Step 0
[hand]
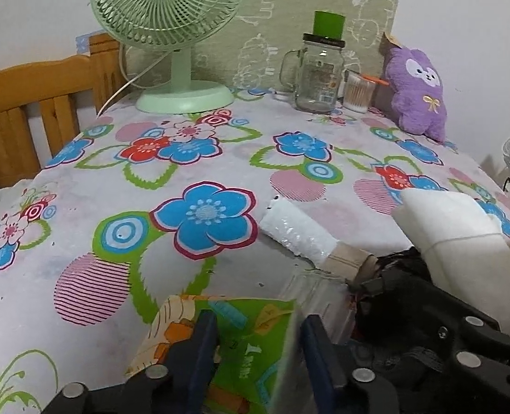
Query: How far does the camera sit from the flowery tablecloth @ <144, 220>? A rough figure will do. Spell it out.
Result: twenty-one centimetres
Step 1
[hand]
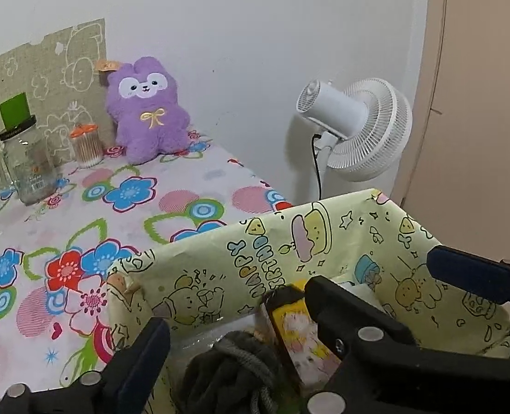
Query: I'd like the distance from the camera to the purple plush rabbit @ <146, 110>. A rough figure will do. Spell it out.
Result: forty-four centimetres
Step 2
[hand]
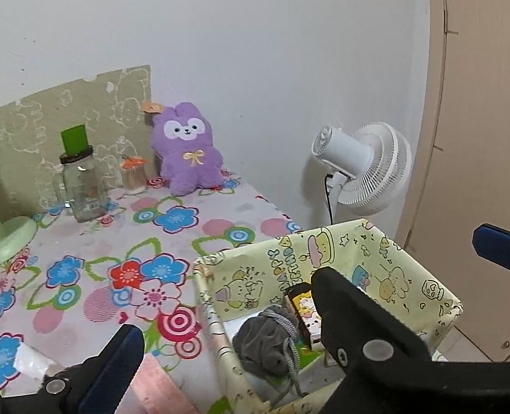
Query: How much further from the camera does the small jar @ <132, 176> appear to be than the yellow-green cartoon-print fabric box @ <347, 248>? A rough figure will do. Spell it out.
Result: twenty-eight centimetres
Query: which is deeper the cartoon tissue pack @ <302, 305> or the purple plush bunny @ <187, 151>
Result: the purple plush bunny
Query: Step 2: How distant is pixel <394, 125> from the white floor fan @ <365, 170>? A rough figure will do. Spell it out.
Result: forty-two centimetres
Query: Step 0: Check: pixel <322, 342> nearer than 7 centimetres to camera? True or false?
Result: false
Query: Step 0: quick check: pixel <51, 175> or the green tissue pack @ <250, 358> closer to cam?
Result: the green tissue pack @ <250, 358>
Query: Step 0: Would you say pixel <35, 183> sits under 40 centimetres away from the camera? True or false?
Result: true
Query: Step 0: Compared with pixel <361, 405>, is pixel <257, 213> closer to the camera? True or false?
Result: false
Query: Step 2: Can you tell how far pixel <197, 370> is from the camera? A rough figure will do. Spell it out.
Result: twenty-four centimetres
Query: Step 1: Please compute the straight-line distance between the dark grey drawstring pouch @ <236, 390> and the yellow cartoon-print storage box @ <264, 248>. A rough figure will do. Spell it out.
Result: nine centimetres
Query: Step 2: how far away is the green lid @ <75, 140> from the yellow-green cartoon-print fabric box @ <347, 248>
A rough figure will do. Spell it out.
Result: forty-nine centimetres
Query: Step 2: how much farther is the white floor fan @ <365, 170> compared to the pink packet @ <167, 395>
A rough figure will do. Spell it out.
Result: fifty-three centimetres
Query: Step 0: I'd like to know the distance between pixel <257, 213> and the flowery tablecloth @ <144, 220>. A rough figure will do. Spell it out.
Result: nine centimetres
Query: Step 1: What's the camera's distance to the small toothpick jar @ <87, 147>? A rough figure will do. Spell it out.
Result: forty-five centimetres
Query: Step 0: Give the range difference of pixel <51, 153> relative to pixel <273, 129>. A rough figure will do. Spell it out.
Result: twenty centimetres
